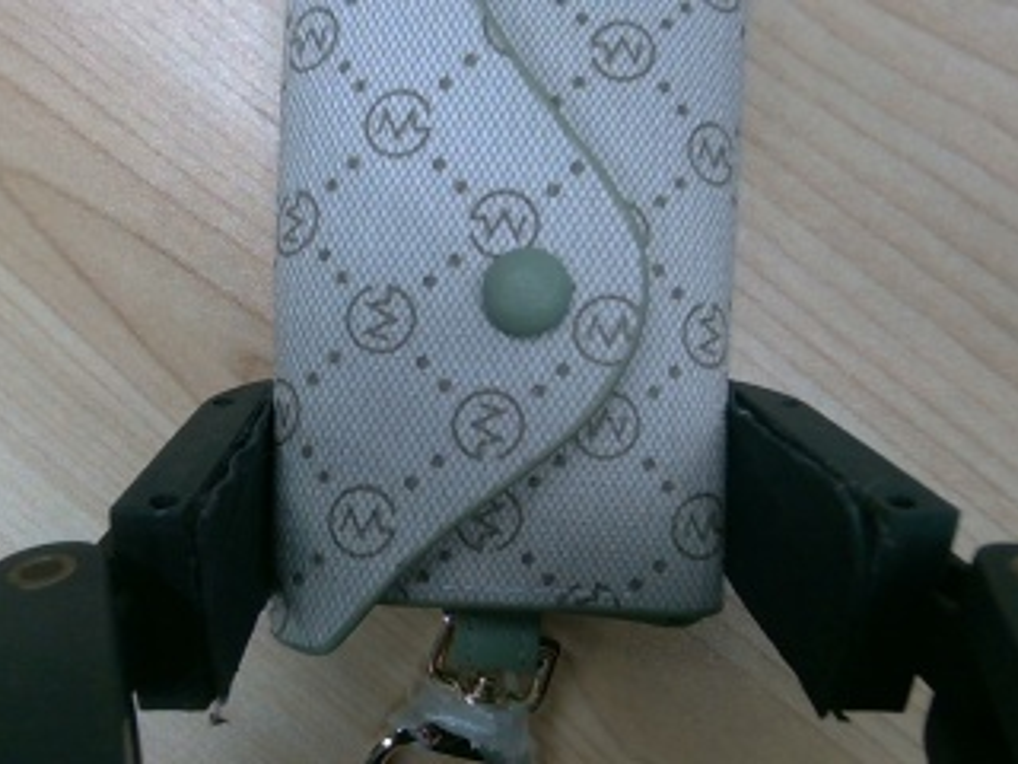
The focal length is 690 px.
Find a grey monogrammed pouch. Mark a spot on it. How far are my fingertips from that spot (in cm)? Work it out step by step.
Where the fingertips would meet: at (492, 421), depth ≈ 11.2 cm
Grey monogrammed pouch: at (510, 125), depth ≈ 7.5 cm
Forward = object depth - fingertip depth = 7.5 - 11.2 = -3.7 cm
Right of the fingertips ≈ -0.1 cm
Down from the fingertips ≈ -3.4 cm
Total distance = √(forward² + right² + down²) = √((-3.7)² + (-0.1)² + (-3.4)²) = 5.0 cm
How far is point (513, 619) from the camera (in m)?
0.085
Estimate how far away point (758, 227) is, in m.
0.112
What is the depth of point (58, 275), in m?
0.111
